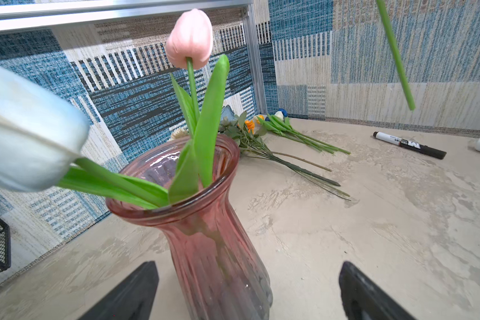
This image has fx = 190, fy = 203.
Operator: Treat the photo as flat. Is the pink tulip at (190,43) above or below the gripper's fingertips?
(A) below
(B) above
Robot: B
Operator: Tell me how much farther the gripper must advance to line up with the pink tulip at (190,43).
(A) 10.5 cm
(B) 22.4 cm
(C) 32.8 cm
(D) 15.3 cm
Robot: A
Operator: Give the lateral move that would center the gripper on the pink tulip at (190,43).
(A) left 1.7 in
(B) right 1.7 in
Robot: A
